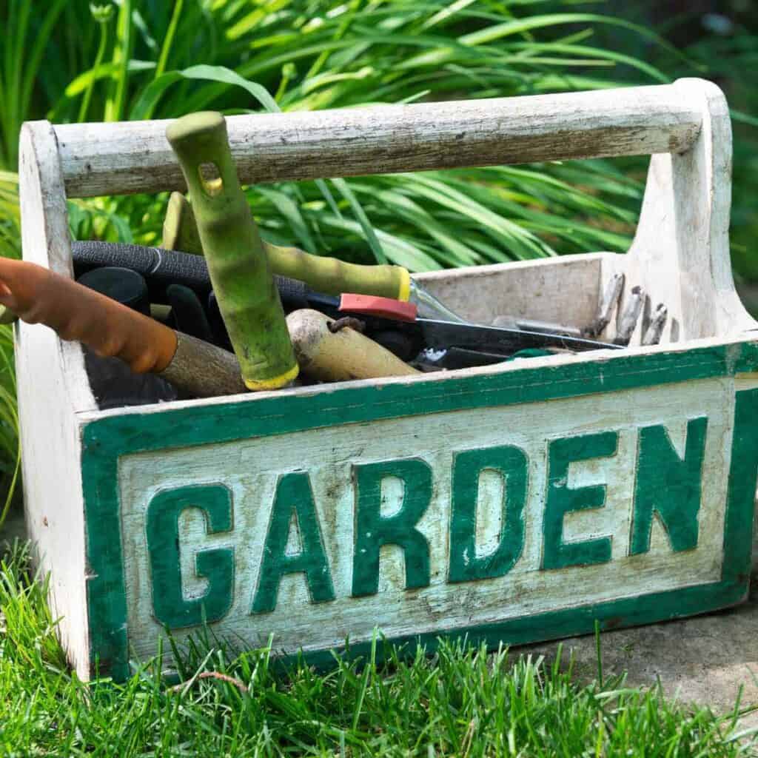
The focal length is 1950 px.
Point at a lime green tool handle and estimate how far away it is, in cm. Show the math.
Location: (234, 251)
Edge pixels: (191, 115), (275, 387)
Size in the image = √((275 - 191)² + (387 - 115)²) = 285 px
Actual size ≈ 12.7 cm
Distance from the camera = focal length × actual size / size in the image = 1950 × 12.7 / 285 = 86.9 cm
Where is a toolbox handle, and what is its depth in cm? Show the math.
Location: (391, 138)
Edge pixels: (64, 161), (700, 116)
Size in the image = √((700 - 64)² + (161 - 116)²) = 638 px
Actual size ≈ 31.6 cm
Distance from the camera = focal length × actual size / size in the image = 1950 × 31.6 / 638 = 96.6 cm
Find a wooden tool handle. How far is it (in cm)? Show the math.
Location: (340, 351)
Edge pixels: (289, 331), (420, 372)
Size in the image = √((420 - 289)² + (372 - 331)²) = 137 px
Actual size ≈ 6.7 cm
Distance from the camera = focal length × actual size / size in the image = 1950 × 6.7 / 137 = 95.4 cm
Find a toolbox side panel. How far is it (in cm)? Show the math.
Location: (52, 402)
Edge pixels: (36, 125), (82, 674)
Size in the image = √((82 - 36)² + (674 - 125)²) = 551 px
Actual size ≈ 26.2 cm
Distance from the camera = focal length × actual size / size in the image = 1950 × 26.2 / 551 = 92.7 cm
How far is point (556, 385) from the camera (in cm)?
94.0
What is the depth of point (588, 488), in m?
0.962
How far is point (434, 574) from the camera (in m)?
0.952
